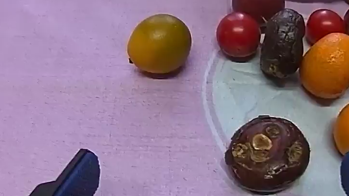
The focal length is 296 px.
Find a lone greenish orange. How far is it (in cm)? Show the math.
Pixel: (159, 43)
Edge pixels: (145, 73), (174, 16)
Span in pixels = sqrt((174 - 145)^2 + (73 - 16)^2) = 64 px
Actual span: about 4.0 cm
Distance = focal length * actual span / span in pixels = 296 * 4.0 / 64 = 18.5 cm
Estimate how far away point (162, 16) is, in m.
0.182
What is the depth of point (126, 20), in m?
0.224
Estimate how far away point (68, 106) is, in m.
0.173
